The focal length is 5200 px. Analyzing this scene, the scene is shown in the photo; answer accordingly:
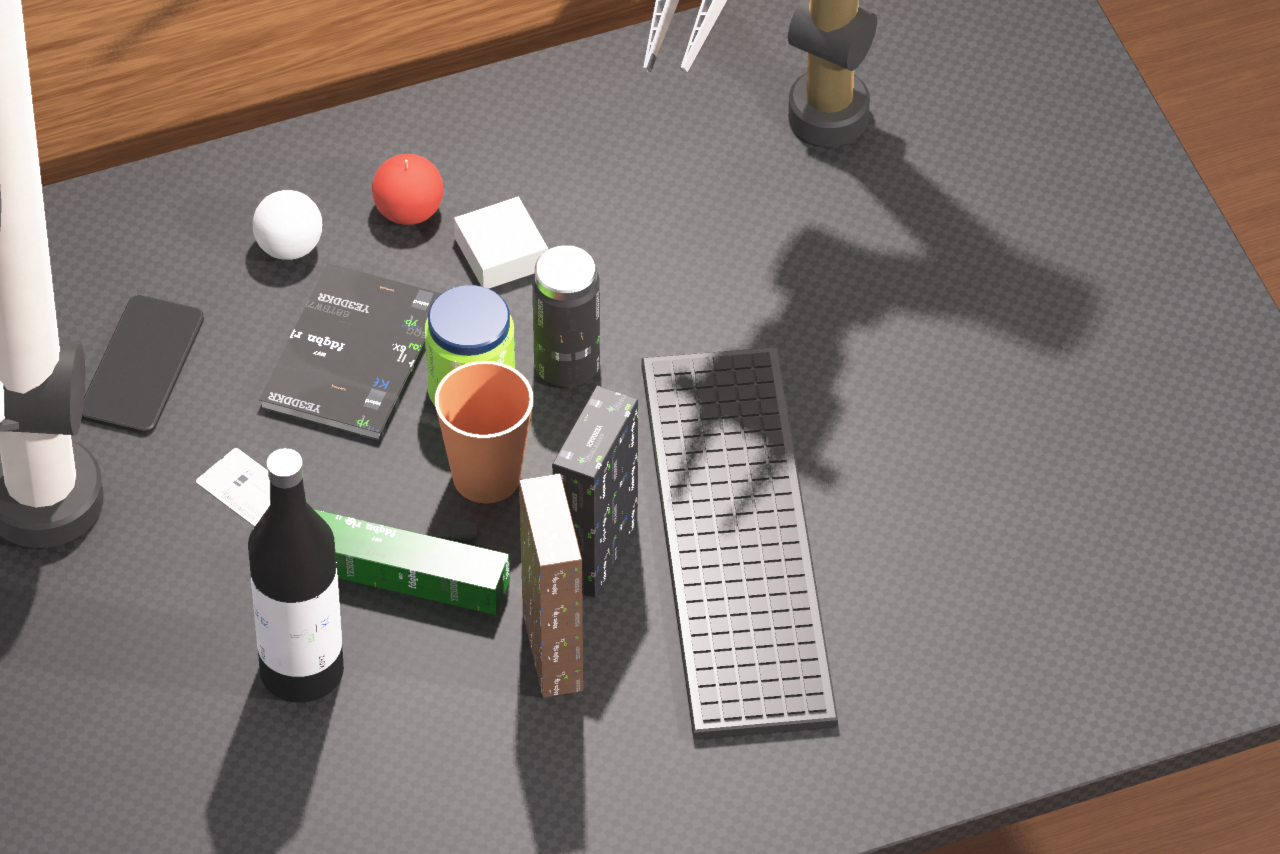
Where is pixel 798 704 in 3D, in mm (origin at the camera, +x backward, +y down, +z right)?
(-4647, 248, 142)

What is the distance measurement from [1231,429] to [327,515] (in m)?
0.85

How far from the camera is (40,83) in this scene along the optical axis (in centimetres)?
507.7

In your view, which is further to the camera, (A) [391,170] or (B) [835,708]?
(A) [391,170]

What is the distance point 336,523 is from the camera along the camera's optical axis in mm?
4745

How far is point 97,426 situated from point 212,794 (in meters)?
0.44

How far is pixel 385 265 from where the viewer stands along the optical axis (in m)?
4.99

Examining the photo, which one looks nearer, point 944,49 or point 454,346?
point 454,346

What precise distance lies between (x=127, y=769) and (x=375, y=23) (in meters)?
0.93

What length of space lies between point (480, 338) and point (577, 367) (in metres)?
0.12

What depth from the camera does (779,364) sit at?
4.90 meters

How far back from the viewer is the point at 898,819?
4.59m

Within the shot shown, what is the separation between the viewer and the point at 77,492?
4772 millimetres

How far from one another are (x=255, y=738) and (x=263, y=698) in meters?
0.04

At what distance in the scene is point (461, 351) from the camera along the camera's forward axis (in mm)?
4789

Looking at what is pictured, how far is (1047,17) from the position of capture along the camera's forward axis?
519.3cm

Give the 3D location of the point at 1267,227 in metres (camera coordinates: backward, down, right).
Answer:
(-6.085, -0.234, 0.735)

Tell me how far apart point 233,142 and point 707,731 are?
847 mm

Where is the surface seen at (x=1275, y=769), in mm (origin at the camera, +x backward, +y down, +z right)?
(-5605, 369, 685)

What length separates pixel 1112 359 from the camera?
4.92 metres

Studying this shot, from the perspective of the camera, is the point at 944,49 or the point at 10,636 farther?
the point at 944,49
